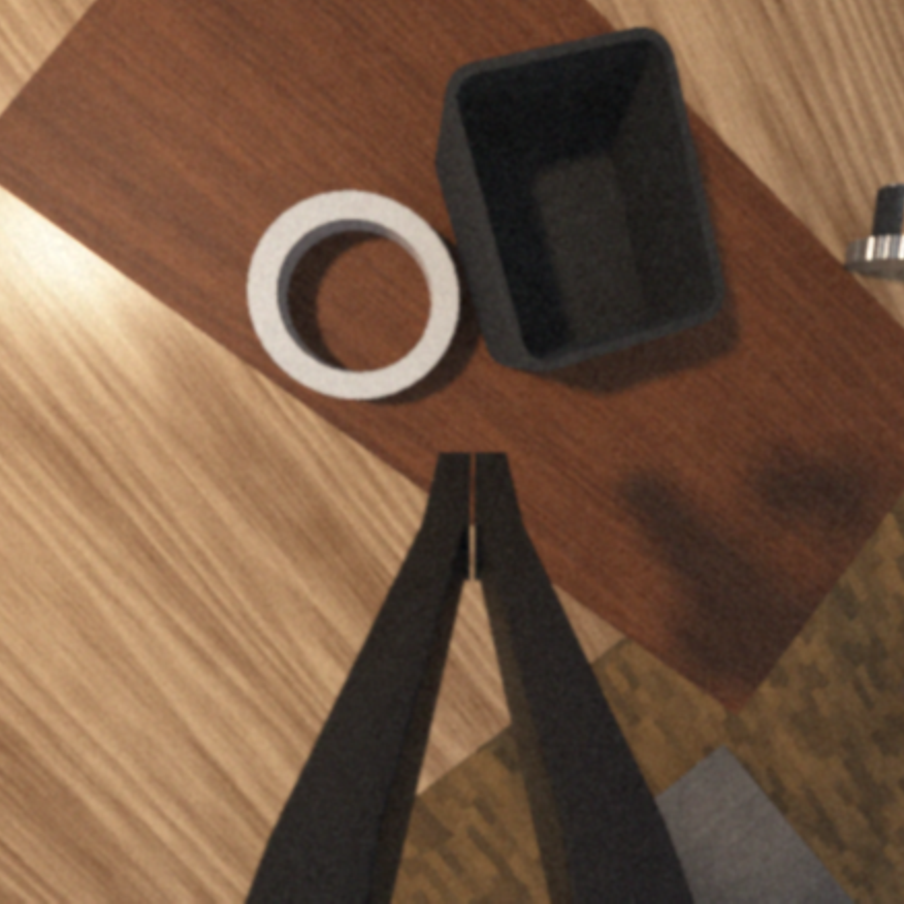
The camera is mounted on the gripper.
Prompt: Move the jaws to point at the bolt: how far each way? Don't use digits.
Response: right twenty-four centimetres; up four centimetres

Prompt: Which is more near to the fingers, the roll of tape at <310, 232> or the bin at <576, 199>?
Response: the roll of tape

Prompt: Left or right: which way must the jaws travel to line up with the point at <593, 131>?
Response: right

